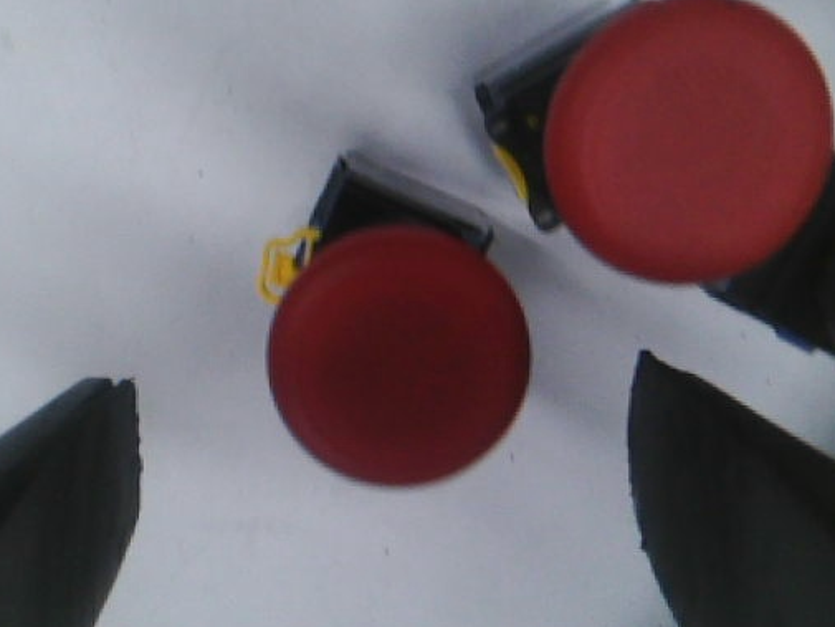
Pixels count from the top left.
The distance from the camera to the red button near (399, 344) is 114 mm.
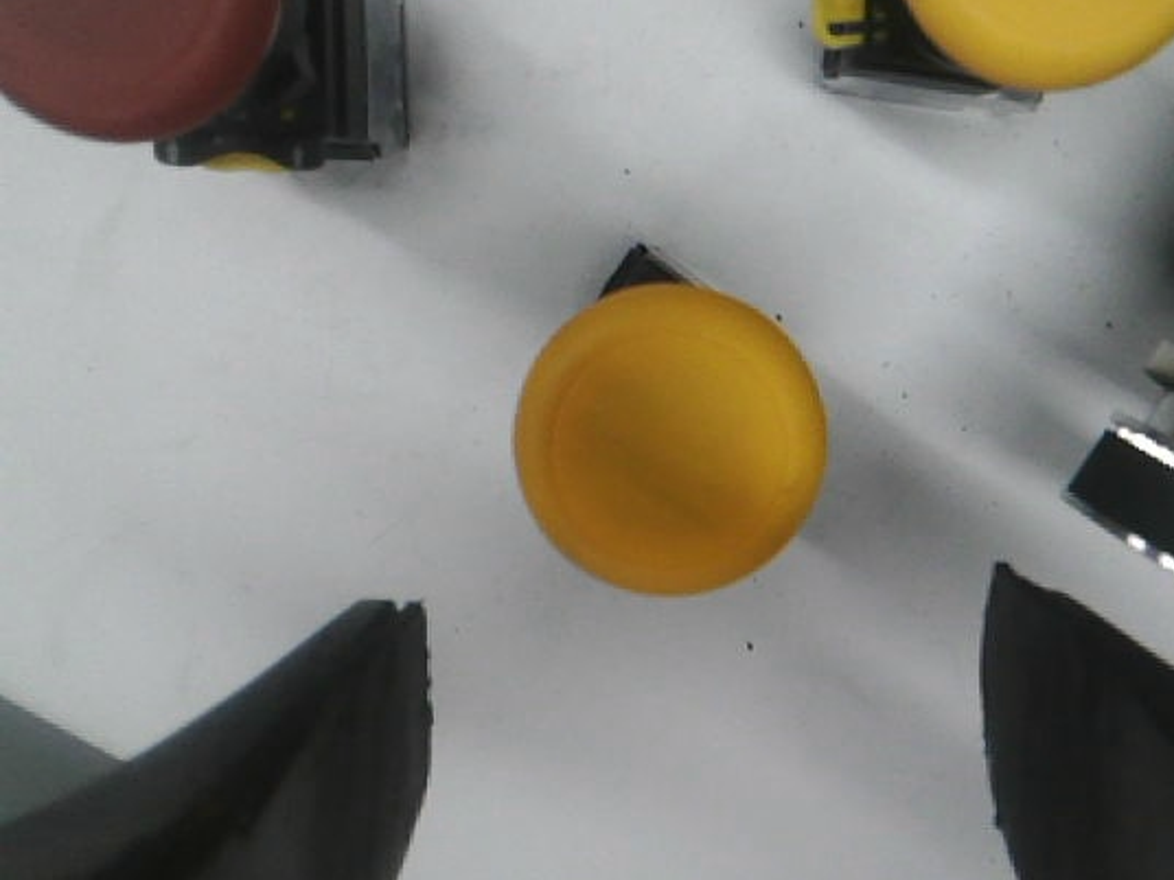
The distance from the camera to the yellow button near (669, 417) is 128 mm.
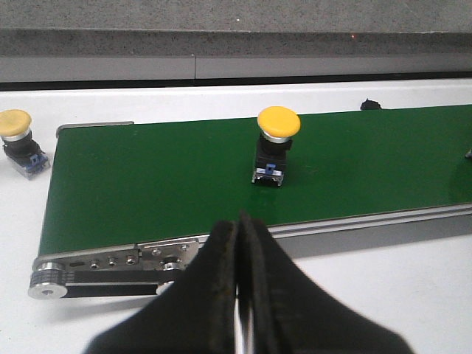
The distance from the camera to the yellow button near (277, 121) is 315 mm.
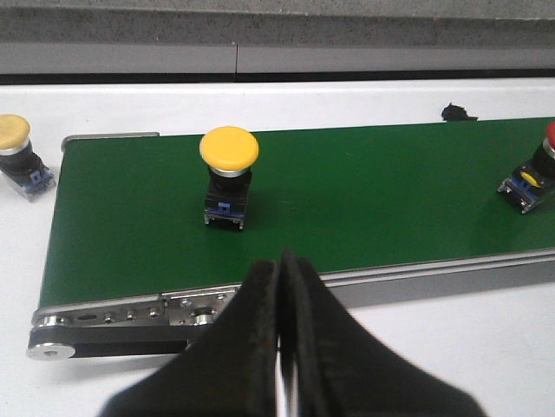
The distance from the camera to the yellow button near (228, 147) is 268 mm.
